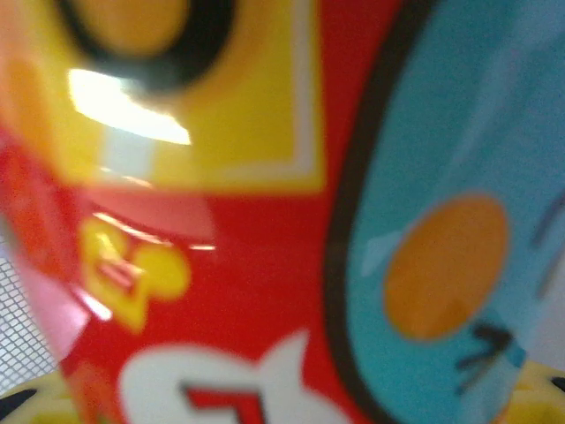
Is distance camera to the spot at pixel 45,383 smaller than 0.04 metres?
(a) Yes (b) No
b

